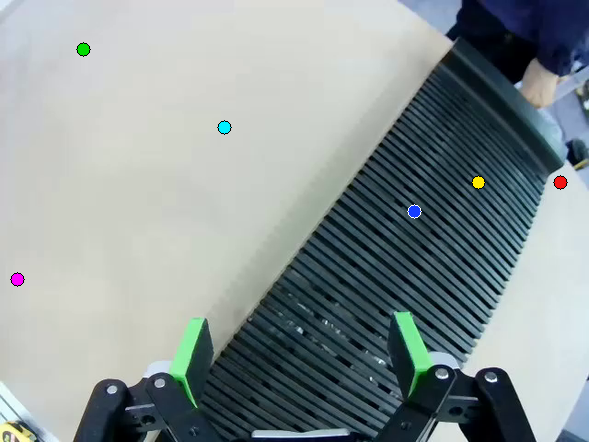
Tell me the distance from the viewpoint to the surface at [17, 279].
8.6 in

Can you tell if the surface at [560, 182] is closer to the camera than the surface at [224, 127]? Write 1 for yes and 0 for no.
0

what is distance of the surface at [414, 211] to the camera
10.3 in

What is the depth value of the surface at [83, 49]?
10.2 in

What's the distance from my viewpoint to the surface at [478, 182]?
10.8 in

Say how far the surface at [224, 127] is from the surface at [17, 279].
9.2 in

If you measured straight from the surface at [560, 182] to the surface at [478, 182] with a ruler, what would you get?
6.6 in

